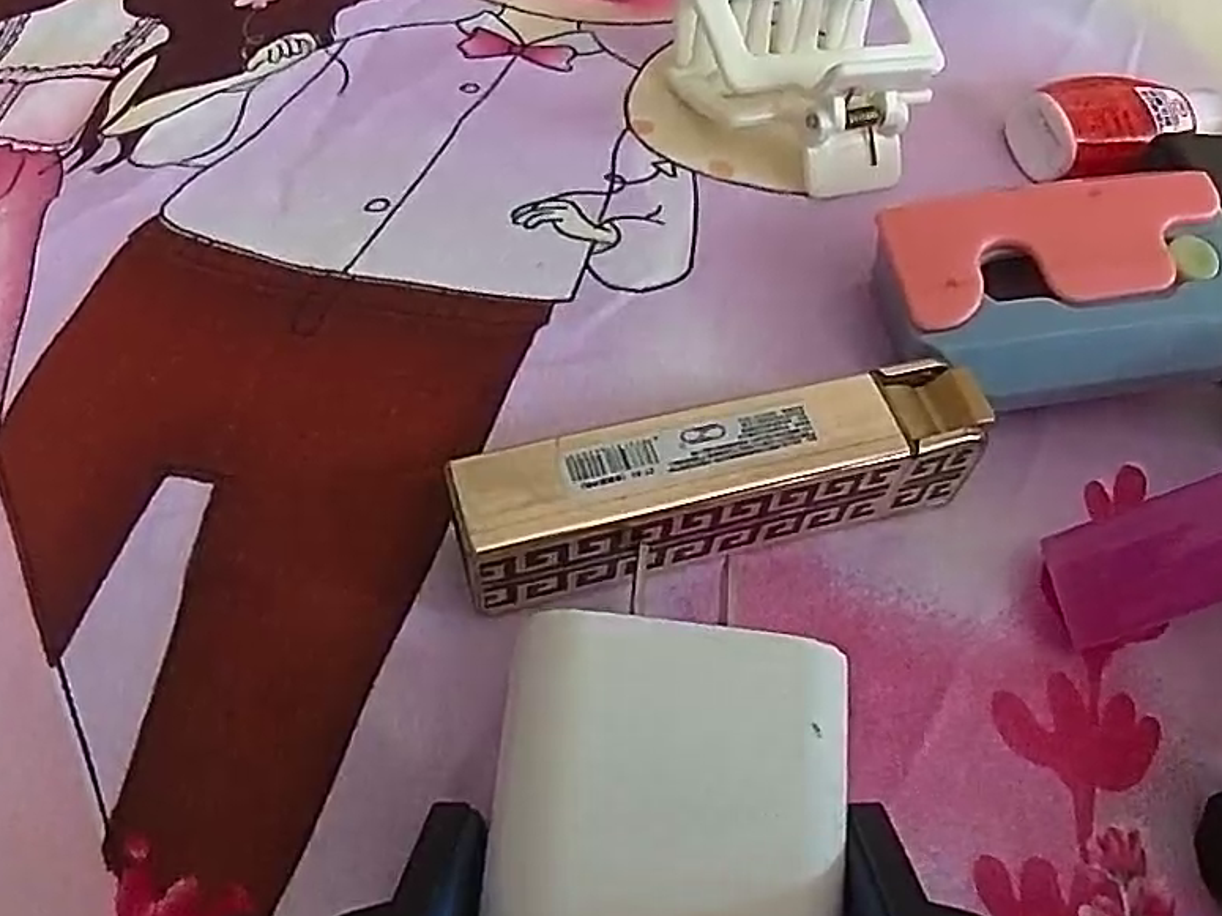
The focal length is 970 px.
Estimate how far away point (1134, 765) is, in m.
0.14
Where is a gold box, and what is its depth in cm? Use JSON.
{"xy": [604, 505], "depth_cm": 12.4}
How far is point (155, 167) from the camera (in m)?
0.16
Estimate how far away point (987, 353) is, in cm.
14.6
